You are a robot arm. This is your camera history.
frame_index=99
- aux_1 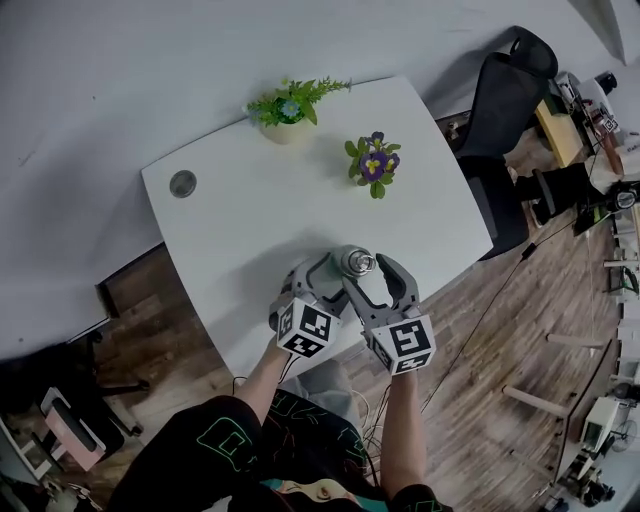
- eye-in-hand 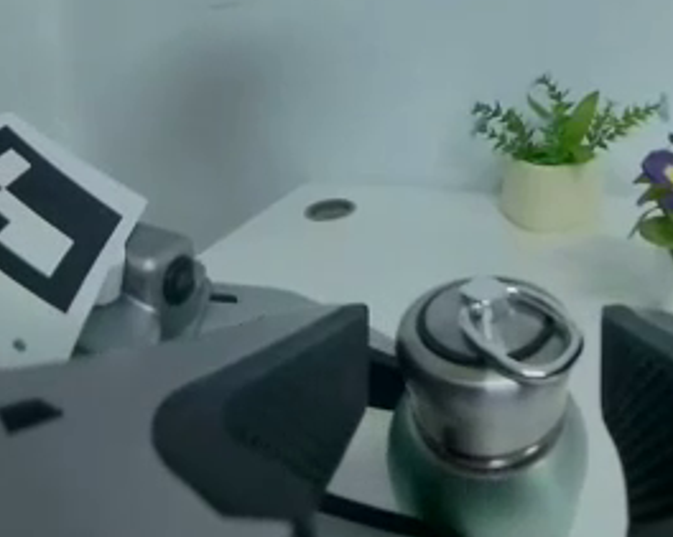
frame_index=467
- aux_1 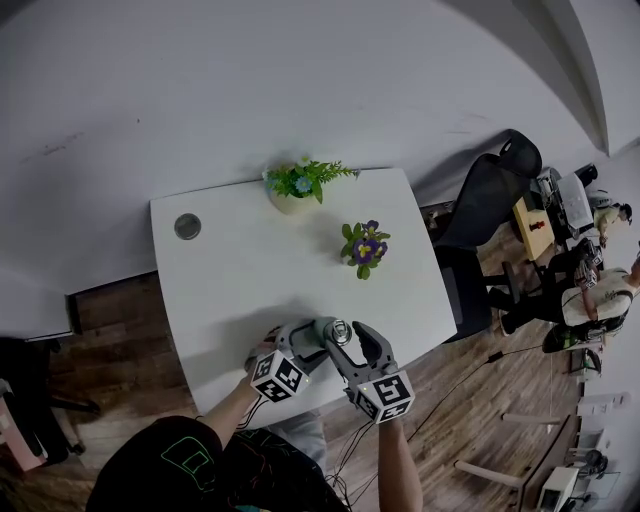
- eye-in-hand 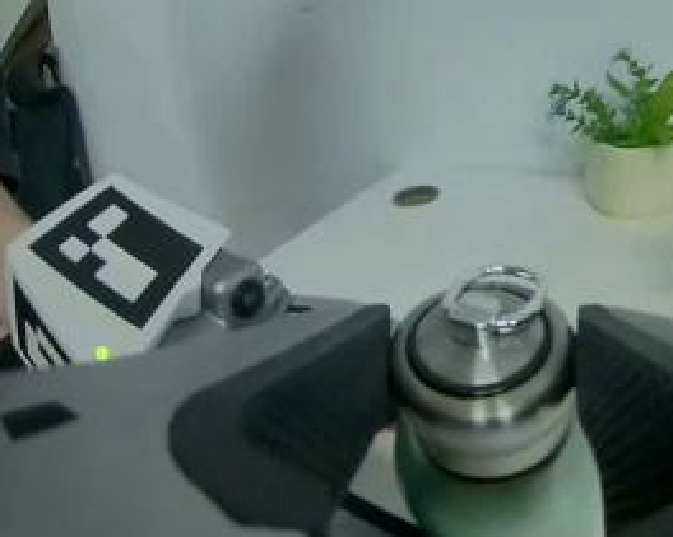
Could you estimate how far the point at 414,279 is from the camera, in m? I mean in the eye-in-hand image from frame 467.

0.379 m

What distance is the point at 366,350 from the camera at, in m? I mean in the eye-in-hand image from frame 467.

0.117 m

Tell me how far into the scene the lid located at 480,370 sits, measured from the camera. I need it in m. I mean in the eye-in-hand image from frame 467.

0.110 m

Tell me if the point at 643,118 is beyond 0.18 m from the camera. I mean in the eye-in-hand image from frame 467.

yep

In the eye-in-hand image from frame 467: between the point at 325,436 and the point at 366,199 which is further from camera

the point at 366,199

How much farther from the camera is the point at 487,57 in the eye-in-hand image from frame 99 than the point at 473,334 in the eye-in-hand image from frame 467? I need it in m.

0.306 m

